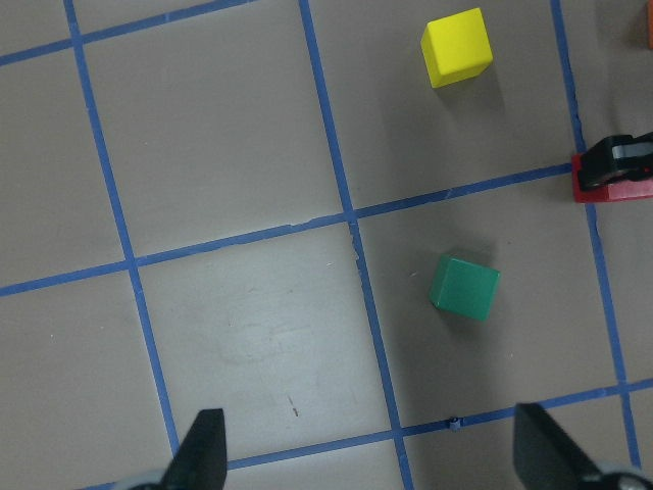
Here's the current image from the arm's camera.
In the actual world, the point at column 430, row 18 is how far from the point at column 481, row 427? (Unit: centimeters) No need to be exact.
About 42 centimeters.

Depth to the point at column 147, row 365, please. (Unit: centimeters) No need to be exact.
It's 51 centimeters away.

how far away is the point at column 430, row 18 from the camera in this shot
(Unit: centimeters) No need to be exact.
47 centimeters.

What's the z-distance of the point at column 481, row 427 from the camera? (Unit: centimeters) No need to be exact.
The point at column 481, row 427 sits about 50 centimeters away.

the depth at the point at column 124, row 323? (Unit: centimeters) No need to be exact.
I'd say 51 centimeters.

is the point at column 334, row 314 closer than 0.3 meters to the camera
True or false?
false

